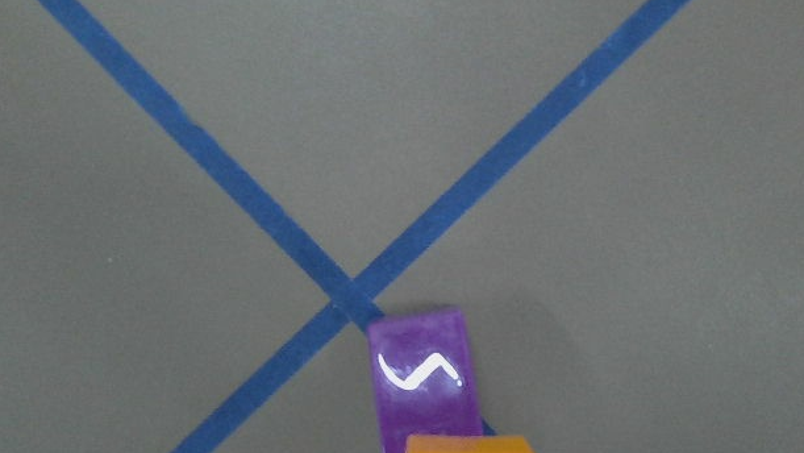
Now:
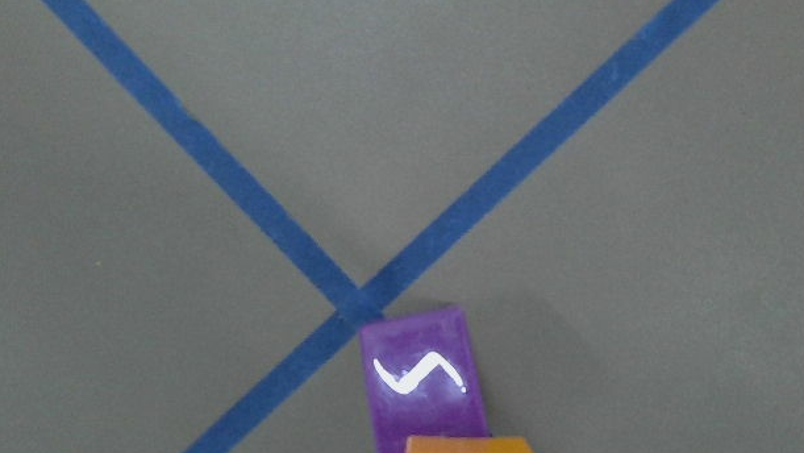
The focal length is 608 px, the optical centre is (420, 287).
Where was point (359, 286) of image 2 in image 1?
[352, 278]
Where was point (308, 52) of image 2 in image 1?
[301, 62]
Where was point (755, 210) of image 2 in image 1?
[712, 203]
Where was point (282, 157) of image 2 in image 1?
[278, 159]
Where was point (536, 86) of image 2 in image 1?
[511, 92]
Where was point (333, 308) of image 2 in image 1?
[328, 298]
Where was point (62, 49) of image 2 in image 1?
[72, 61]
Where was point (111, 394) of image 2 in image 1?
[123, 380]
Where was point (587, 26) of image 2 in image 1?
[557, 37]
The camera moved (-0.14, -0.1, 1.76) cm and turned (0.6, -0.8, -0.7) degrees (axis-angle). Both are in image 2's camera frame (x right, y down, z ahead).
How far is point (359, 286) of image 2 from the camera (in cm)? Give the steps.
Same point in image 1: (352, 278)
Lens distortion: small
Without the rotation = (352, 278) rotated by (-0.6, 0.8, 0.7) degrees = (361, 284)
Shift in x = 361 − 359 = 2 px, too small to triangulate
Depth by eye ≈ 19.3 cm
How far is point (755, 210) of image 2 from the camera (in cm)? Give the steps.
Same point in image 1: (712, 203)
Lens distortion: small
Without the rotation = (712, 203) rotated by (-0.6, 0.8, 0.7) degrees = (723, 213)
Shift in x = 723 − 755 = -32 px
Pixels from centre = 723 − 420 = 303 px
Depth = (focal length × move right − pixels from centre × move ahead) / shift = (608 × (-0.14) − 303 × 1.76) / (-32) = (-85.12 − 533.28) / (-32) = -618.4 / (-32) = 19.3 cm
